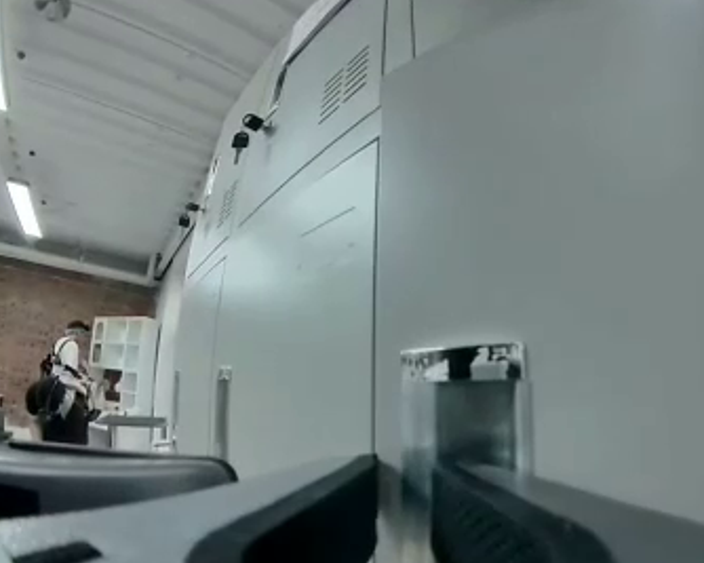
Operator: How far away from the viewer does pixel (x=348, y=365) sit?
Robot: 7.0 inches
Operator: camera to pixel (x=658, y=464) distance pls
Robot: 2.6 inches
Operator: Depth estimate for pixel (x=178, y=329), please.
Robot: 24.0 inches
